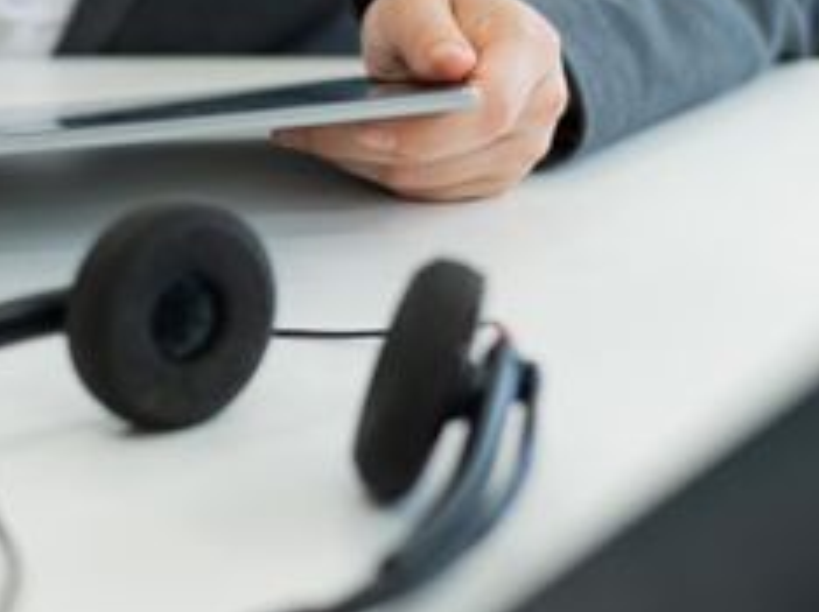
### When you look at this photo, can you tell me which of the two, the surface at x=635, y=589 or the headset located at x=187, y=372, is positioned farther away from the camera that took it?
The headset located at x=187, y=372

### I'm trying to figure out how much farther back the surface at x=439, y=155 is than the surface at x=5, y=529. Any idea? Report lengths in inches.
7.9 in

### In terms of distance from the camera, by what margin does the digital tablet located at x=19, y=134 exceed the headphone ear cup located at x=418, y=379? Report lengths in inches.
4.5 in

### If I'm looking through this camera, how far away is the surface at x=537, y=155? Report lengths in inches.
33.5 in

### Please determine how far apart the headset located at x=187, y=372 and the headphone ear cup located at x=418, y=379 are. Report lengths in inches.
2.3 in

